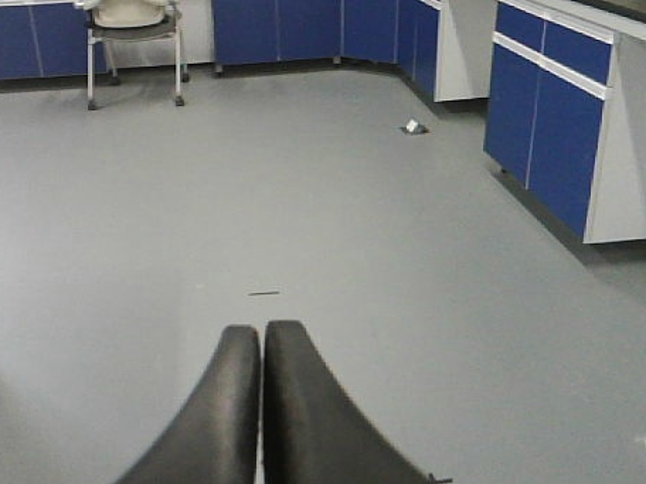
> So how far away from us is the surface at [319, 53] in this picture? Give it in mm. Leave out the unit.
4301
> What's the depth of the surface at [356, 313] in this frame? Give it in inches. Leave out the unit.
73.5
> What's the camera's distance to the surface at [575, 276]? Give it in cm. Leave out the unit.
212.4
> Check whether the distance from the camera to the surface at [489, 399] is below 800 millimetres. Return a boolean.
false
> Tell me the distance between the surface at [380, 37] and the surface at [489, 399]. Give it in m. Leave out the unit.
2.979
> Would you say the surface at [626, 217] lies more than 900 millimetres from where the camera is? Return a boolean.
true
